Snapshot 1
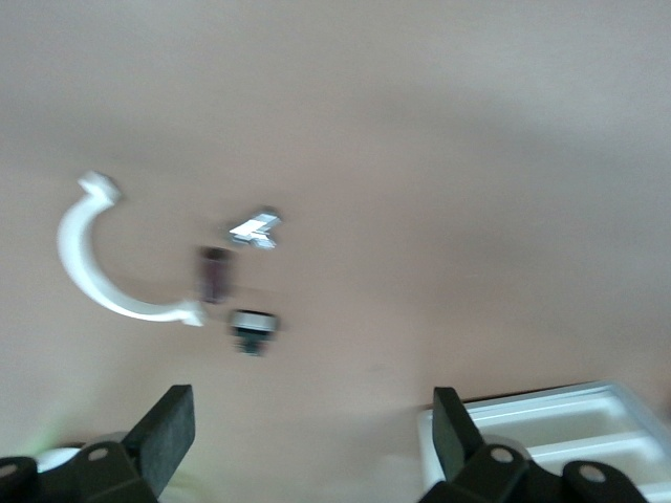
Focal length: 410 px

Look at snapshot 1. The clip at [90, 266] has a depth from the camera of 47 centimetres.
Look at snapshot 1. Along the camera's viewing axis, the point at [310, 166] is 43 centimetres out.
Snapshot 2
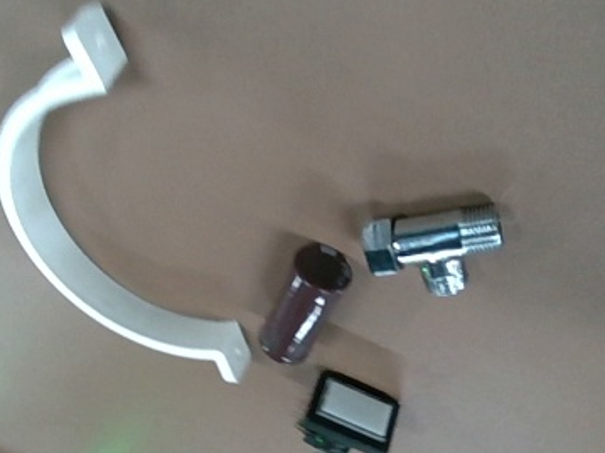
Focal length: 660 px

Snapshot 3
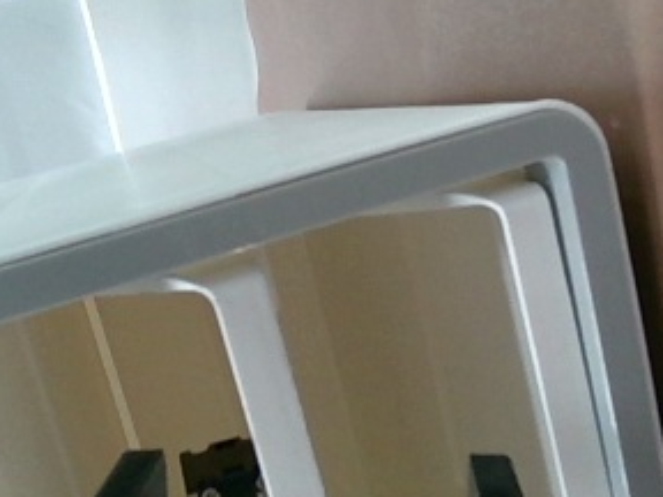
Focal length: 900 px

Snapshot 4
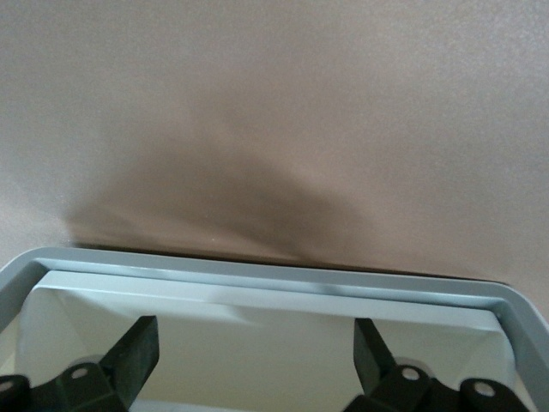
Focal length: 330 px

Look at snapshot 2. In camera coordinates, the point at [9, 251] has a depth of 38 centimetres.
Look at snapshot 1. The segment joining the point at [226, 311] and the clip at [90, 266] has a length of 16 centimetres.
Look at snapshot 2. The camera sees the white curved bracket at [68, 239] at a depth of 36 centimetres.
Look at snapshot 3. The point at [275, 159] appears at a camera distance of 22 centimetres.
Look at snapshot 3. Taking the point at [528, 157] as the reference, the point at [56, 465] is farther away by 6 centimetres.
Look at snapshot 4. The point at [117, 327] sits 20 centimetres from the camera.
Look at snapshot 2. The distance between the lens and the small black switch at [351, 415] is 35 centimetres.
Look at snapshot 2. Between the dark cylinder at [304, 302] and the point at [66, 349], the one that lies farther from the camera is the point at [66, 349].
